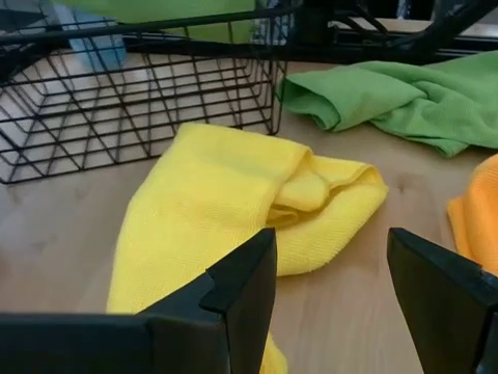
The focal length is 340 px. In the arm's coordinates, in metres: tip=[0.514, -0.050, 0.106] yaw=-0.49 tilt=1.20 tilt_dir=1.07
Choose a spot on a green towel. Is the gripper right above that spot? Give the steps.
Green towel: at (460, 103)
Spot straight below the gripper: below the image
Error right in the image ≈ 0.141 m
Error up in the image ≈ 0.222 m
Image right, in the arm's axes = (cos(yaw), sin(yaw)) = (cos(-0.49), sin(-0.49)) = (0.882, -0.471)
Image up, in the arm's axes = (-sin(yaw), cos(yaw)) = (0.471, 0.882)
Move = error right × image right + error up × image up = 0.141 × (0.882, -0.471) + 0.222 × (0.471, 0.882) = (0.229, 0.129) m
New position = tip + move = (0.514, -0.050) + (0.229, 0.129) = (0.743, 0.079) m
Length of the move = √(0.229² + 0.129²) = 0.263 m
Lined up (within 0.02 m)? 0.263 ≥ 0.02, so no
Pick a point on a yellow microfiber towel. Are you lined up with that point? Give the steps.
Yellow microfiber towel: at (237, 181)
Spot straight below the gripper: below the image
Error right in the image ≈ -0.051 m
Error up in the image ≈ 0.101 m
Image right, in the arm's axes = (cos(yaw), sin(yaw)) = (cos(-0.49), sin(-0.49)) = (0.882, -0.471)
Image up, in the arm's axes = (-sin(yaw), cos(yaw)) = (0.471, 0.882)
Move = error right × image right + error up × image up = -0.051 × (0.882, -0.471) + 0.101 × (0.471, 0.882) = (0.003, 0.113) m
New position = tip + move = (0.514, -0.050) + (0.003, 0.113) = (0.517, 0.063) m
Length of the move = √(0.003² + 0.113²) = 0.113 m
Lined up (within 0.02 m)? 0.113 ≥ 0.02, so no
